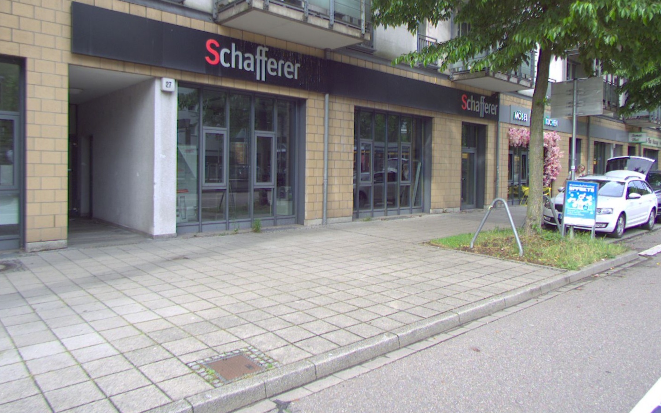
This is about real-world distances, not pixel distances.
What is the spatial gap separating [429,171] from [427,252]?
23.7ft

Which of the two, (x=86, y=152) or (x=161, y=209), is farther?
(x=86, y=152)

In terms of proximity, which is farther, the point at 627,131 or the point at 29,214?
the point at 627,131

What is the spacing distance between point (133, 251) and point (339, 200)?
5.69 metres

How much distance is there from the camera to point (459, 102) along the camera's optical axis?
15.1 metres

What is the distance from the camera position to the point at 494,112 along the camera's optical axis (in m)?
16.8

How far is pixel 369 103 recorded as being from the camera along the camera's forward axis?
12.4m

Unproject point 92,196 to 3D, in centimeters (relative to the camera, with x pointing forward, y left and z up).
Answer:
(1127, 596, 22)

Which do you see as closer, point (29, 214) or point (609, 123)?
point (29, 214)

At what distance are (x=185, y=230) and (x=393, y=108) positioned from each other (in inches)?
268

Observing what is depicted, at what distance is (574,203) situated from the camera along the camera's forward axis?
990cm

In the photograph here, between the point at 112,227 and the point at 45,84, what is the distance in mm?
3642

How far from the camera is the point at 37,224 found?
715cm

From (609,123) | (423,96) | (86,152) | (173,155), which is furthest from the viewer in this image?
(609,123)

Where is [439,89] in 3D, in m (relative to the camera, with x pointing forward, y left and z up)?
(14.42, -3.38, 3.51)

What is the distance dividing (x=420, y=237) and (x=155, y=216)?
531 cm

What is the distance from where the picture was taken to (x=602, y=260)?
8230mm

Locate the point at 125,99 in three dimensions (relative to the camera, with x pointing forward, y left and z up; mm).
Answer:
(9538, 4396, 2198)

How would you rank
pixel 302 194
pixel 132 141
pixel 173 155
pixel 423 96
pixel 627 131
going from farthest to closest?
pixel 627 131 → pixel 423 96 → pixel 302 194 → pixel 173 155 → pixel 132 141

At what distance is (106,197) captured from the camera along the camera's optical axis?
34.7 ft

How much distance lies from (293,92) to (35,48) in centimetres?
531

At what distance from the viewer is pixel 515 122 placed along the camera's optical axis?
59.8ft

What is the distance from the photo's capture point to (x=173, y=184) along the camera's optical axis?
8.81m
